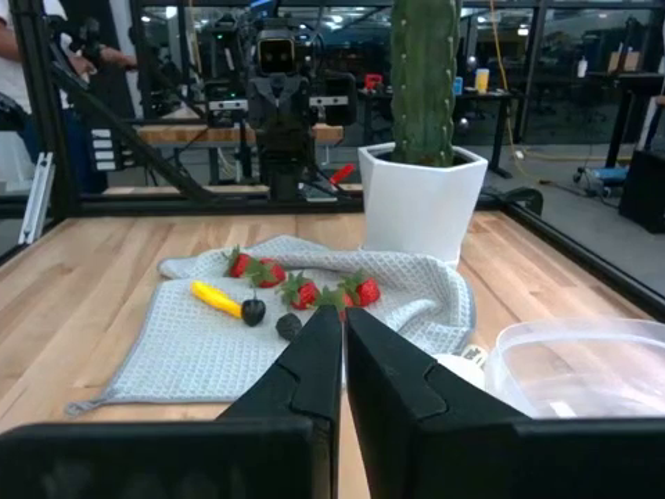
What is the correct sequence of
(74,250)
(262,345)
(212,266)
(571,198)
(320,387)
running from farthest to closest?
(571,198) → (74,250) → (212,266) → (262,345) → (320,387)

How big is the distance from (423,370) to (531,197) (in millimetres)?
769

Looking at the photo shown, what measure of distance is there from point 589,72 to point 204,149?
3938 mm

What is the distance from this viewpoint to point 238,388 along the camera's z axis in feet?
1.13

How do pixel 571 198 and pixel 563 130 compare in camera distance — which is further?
pixel 563 130

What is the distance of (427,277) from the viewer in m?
0.47

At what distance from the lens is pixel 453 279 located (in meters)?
0.46

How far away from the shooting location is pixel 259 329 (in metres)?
0.42

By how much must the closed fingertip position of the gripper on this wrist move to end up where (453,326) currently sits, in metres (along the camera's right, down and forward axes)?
(0.106, 0.052, 0.310)

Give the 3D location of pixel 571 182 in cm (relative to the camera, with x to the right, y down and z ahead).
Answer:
(216.2, -61.0, 418.5)

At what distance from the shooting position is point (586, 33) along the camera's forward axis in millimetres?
4530

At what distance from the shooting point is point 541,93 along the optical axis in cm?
477.9

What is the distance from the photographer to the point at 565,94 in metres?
4.78

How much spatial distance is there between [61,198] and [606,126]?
548.3cm

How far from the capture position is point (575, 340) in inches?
16.52

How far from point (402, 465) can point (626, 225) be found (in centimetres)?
374.7

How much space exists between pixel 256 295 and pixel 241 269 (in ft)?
0.16

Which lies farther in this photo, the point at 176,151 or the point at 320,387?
the point at 176,151

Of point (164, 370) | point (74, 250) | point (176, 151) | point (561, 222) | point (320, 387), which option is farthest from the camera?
point (561, 222)

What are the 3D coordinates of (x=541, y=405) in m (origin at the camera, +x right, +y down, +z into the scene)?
(0.153, 0.115, 0.340)

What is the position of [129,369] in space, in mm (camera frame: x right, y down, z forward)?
(-167, 99, 361)

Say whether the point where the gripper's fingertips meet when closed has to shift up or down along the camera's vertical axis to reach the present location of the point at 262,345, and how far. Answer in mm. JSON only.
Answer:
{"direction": "down", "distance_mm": 67}

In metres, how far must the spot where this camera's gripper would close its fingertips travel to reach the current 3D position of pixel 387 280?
0.37

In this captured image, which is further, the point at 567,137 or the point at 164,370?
the point at 567,137

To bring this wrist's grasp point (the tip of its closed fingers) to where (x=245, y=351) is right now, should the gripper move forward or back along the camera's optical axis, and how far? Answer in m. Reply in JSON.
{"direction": "forward", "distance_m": 0.280}

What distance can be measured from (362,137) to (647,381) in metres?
4.22

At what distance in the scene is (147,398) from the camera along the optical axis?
33.1 centimetres
